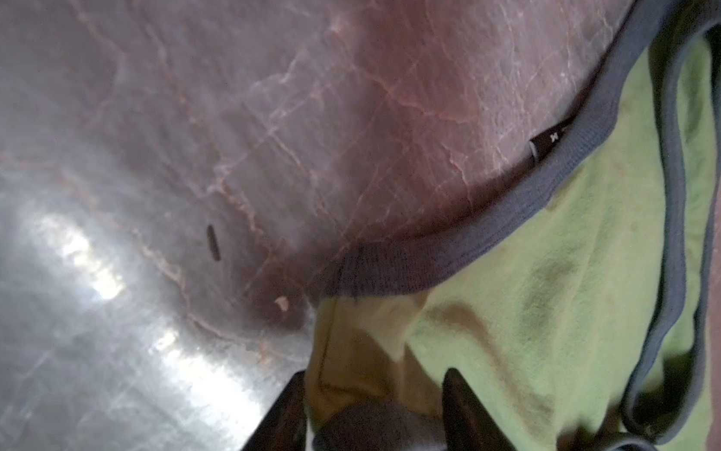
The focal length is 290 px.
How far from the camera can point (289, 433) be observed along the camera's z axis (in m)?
0.074

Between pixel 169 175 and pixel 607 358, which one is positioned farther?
pixel 607 358

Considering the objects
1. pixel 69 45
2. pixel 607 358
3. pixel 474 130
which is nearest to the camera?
pixel 69 45

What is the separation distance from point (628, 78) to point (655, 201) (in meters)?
0.076

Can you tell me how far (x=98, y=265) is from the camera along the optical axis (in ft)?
0.280

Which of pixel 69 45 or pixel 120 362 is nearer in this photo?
pixel 69 45

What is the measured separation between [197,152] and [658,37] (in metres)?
0.212

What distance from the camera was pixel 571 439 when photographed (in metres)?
0.189

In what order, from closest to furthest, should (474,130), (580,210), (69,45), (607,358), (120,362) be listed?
(69,45)
(120,362)
(474,130)
(580,210)
(607,358)

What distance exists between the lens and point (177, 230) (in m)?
0.089

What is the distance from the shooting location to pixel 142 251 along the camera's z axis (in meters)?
0.088

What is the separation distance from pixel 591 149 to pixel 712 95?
8.6 centimetres

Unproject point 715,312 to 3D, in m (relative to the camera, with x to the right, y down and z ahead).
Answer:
(0.327, 0.075, 0.250)

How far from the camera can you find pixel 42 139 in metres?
0.075

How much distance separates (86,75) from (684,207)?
0.930ft

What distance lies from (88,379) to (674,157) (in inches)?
10.95

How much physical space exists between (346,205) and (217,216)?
41 mm

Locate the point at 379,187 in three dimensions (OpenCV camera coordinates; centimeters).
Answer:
(0.7, -1.3, 10.8)

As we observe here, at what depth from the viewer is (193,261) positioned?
9.3cm

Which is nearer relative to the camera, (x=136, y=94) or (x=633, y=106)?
(x=136, y=94)

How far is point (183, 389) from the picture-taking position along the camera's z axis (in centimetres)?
10.2

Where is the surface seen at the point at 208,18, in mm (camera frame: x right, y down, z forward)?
(-40, -52, 79)

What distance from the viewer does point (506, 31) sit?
0.110 metres
